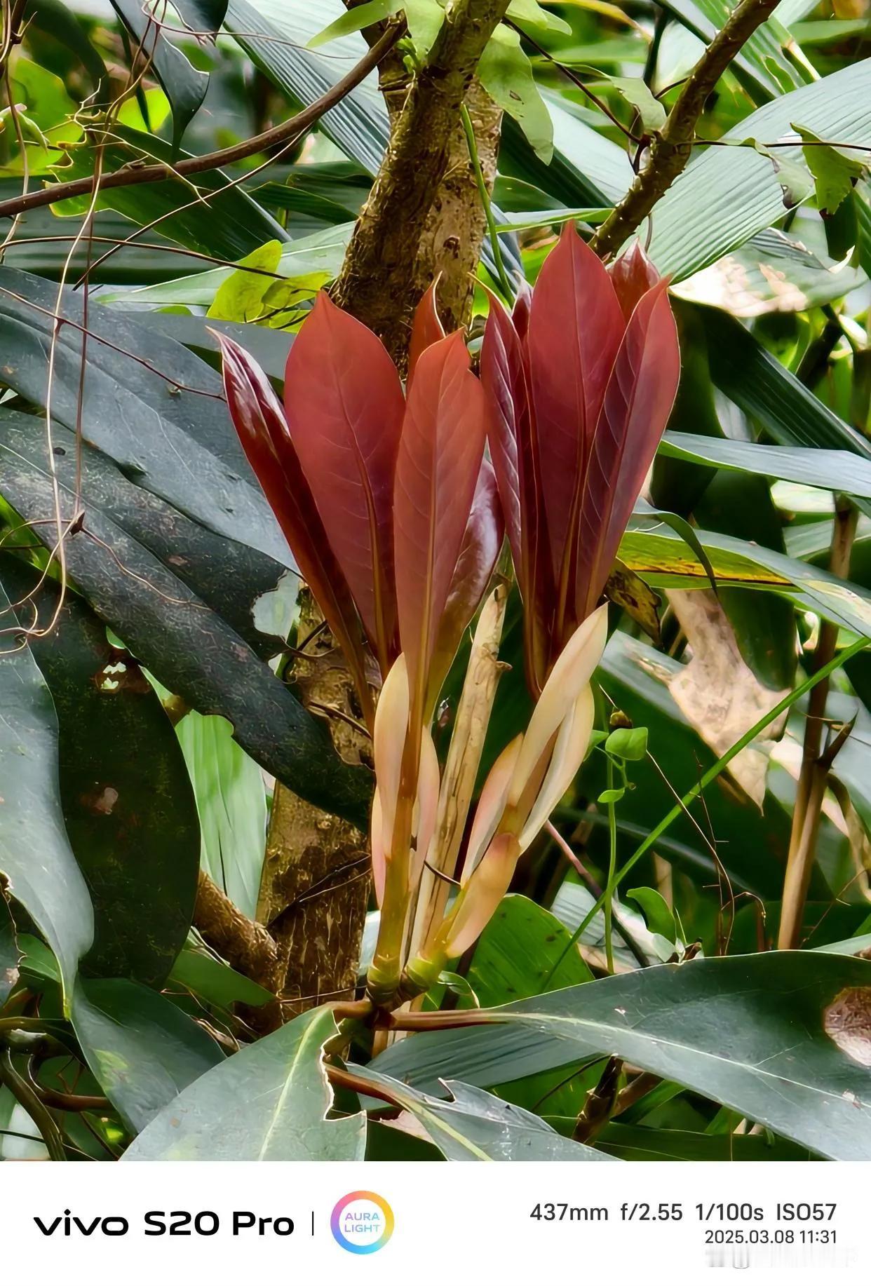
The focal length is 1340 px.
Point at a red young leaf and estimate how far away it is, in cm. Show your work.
Position in the image: (433, 496)
Edges: (413, 732), (451, 334)
Span in pixels = √((451 - 413)² + (732 - 334)²) = 400 px
Real span ≈ 10.4 cm
Depth = focal length · real span / span in pixels = 1340 · 10.4 / 400 = 34.8 cm
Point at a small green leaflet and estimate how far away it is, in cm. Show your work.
Position in the image: (829, 170)
Edges: (801, 125), (843, 200)
Span in pixels = √((843 - 801)² + (200 - 125)²) = 86 px
Real span ≈ 3.0 cm
Depth = focal length · real span / span in pixels = 1340 · 3.0 / 86 = 46.7 cm
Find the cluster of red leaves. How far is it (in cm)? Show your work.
Position in the image: (574, 428)
Edges: (539, 691), (570, 224)
Span in pixels = √((570 - 539)² + (691 - 224)²) = 468 px
Real span ≈ 12.6 cm
Depth = focal length · real span / span in pixels = 1340 · 12.6 / 468 = 36.1 cm
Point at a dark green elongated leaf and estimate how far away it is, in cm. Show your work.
Position in the image: (482, 1124)
Edges: (357, 1073), (606, 1160)
Span in pixels = √((606 - 357)² + (1160 - 1073)²) = 264 px
Real span ≈ 7.0 cm
Depth = focal length · real span / span in pixels = 1340 · 7.0 / 264 = 35.5 cm
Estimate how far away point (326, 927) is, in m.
0.505
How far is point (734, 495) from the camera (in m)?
0.667
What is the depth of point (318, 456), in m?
0.362
